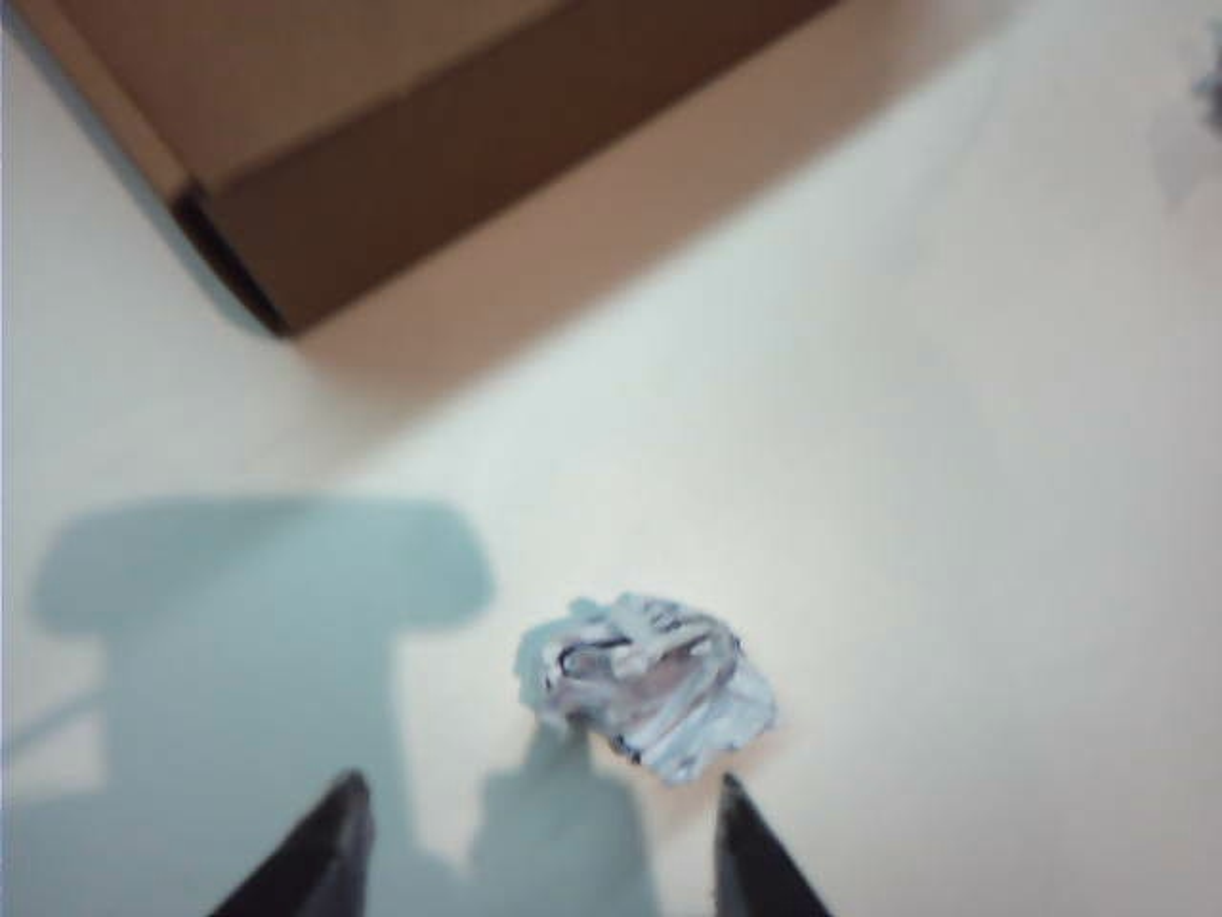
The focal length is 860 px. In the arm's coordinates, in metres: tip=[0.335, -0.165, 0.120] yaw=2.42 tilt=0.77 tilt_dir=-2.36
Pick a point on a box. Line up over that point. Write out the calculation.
Box: at (319, 142)
Going straight down, the gripper lands at: (547, 752)
Offset right in the picture ≈ -0.039 m
Offset up in the picture ≈ 0.093 m
Picture right, in the arm's axes = (cos(yaw), sin(yaw)) = (cos(2.42), sin(2.42)) = (-0.751, 0.661)
Picture up, in the arm's axes = (-sin(yaw), cos(yaw)) = (-0.661, -0.751)
Move = offset right * picture right + offset up * picture up = -0.039 * (-0.751, 0.661) + 0.093 * (-0.661, -0.751) = (-0.032, -0.096) m
Goal = tip + move = (0.335, -0.165) + (-0.032, -0.096) = (0.303, -0.261) m
Length of the move = sqrt((-0.032)^2 + (-0.096)^2) = 0.101 m
Already lined up (within 0.02 m)? 0.101 >= 0.02, so no
